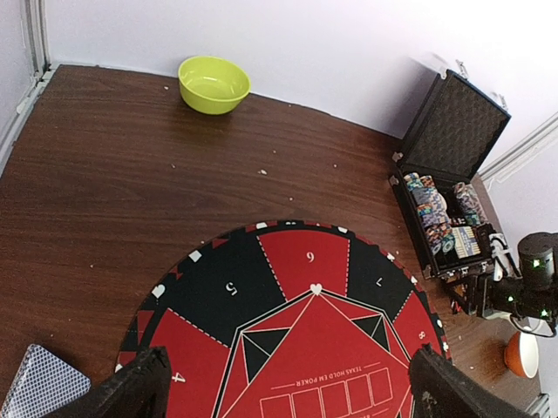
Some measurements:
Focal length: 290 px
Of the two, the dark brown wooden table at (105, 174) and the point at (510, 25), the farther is the point at (510, 25).
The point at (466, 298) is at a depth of 41.3 centimeters.
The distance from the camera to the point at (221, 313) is 29.8 centimeters.
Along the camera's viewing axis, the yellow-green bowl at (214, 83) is 43.3 centimeters out.
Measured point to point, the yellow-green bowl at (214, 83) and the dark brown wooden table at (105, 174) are 23.1 centimeters apart.
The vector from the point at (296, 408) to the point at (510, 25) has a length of 72.0 centimeters.
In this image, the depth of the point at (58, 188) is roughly 27.3 centimeters.
